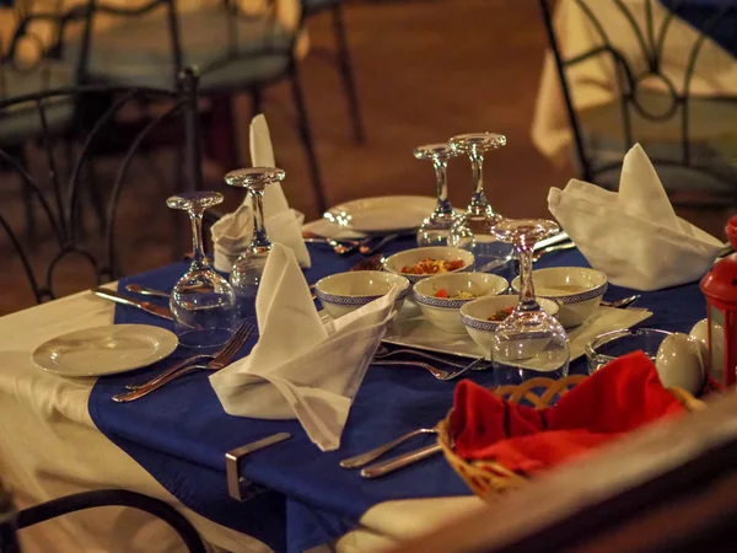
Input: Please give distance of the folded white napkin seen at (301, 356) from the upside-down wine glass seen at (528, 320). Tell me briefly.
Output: Close to 24 centimetres.
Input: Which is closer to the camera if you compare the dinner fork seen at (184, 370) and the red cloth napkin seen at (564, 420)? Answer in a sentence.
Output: The red cloth napkin is nearer the lens.
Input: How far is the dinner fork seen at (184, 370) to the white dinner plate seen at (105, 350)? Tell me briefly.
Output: About 15 centimetres.
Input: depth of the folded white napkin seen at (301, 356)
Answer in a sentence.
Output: The depth is 175 centimetres.
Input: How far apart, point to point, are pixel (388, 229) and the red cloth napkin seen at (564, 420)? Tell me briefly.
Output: 86 centimetres
